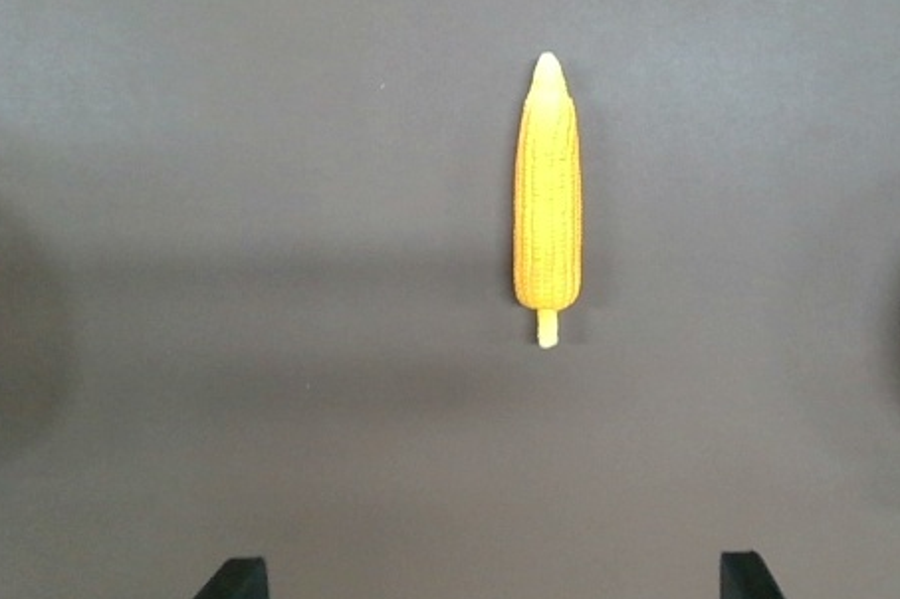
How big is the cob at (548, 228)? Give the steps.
Real size ≈ 20.9 cm
Edge pixels: (548, 54), (548, 346)
Size in the image = 346 - 54 = 292 px
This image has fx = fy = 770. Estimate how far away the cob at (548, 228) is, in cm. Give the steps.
Distance = focal length · real size / size in the image = 770 · 20.9 / 292 = 55.1 cm
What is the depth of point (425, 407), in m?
0.60
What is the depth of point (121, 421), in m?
0.61
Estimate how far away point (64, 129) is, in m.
0.57
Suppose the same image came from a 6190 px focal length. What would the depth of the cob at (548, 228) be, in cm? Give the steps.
Distance = focal length · real size / size in the image = 6190 · 20.9 / 292 = 443.1 cm
